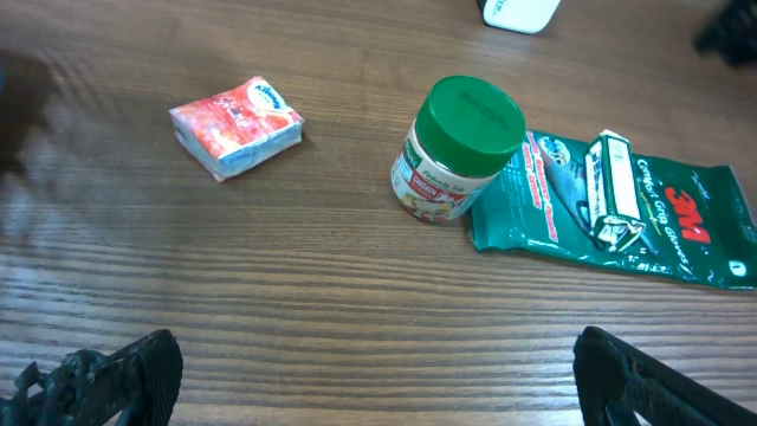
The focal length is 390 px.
How far forward until the jaws are level with the ribbed green cap in millimetres?
160mm
Relative to my gripper, is the ribbed green cap on the left or the right?
right
Would the jaws have to travel up or down in the wrist-cam image to be aimed directly at the ribbed green cap?
up
